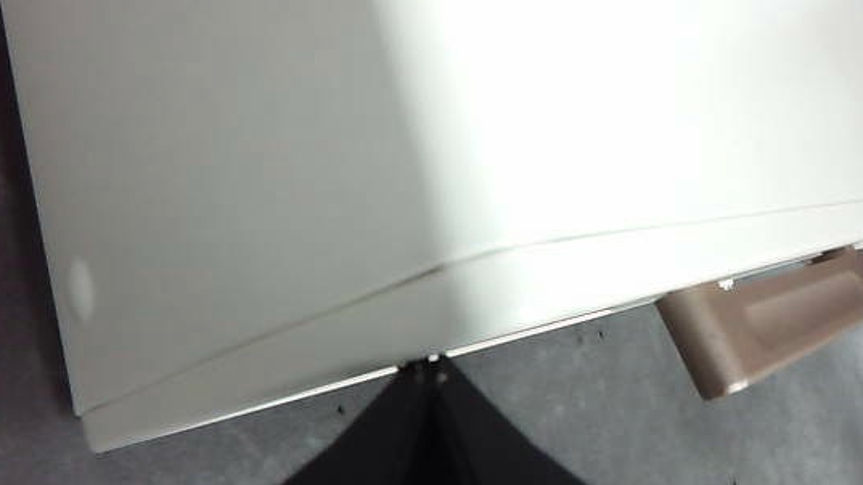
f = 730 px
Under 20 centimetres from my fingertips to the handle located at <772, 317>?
yep
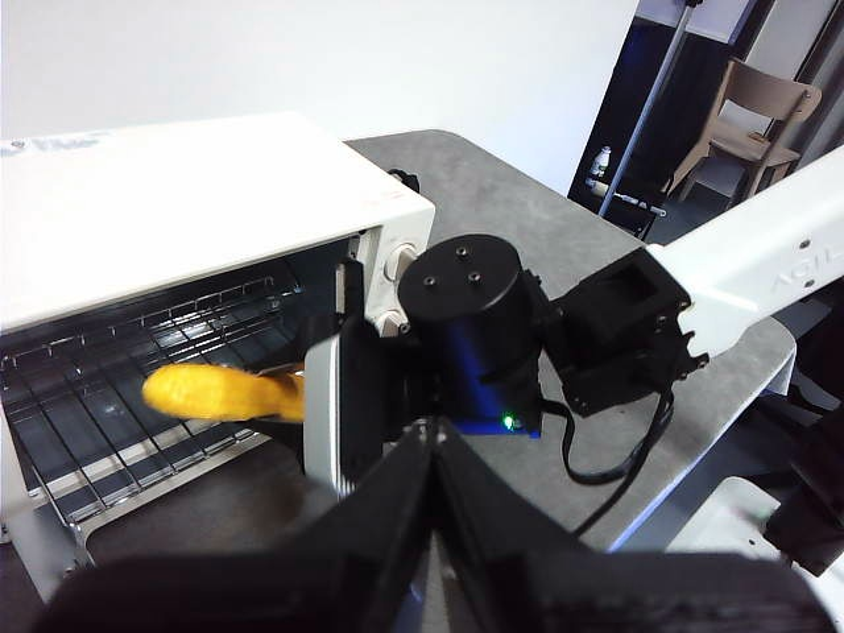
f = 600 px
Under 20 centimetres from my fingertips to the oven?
nope
